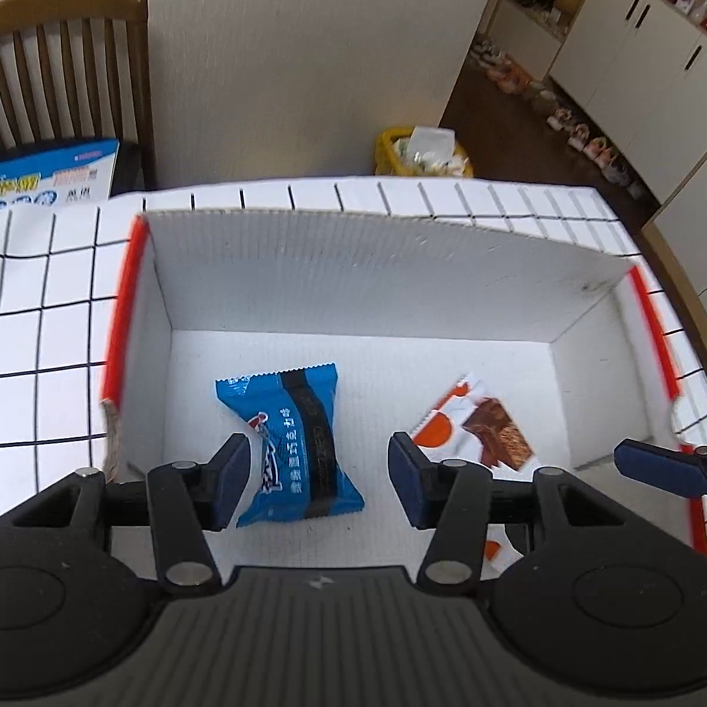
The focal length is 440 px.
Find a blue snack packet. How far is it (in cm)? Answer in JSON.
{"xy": [289, 407], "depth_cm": 21.8}
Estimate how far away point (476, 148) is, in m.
1.65
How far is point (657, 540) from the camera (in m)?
0.06
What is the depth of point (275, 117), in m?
0.98
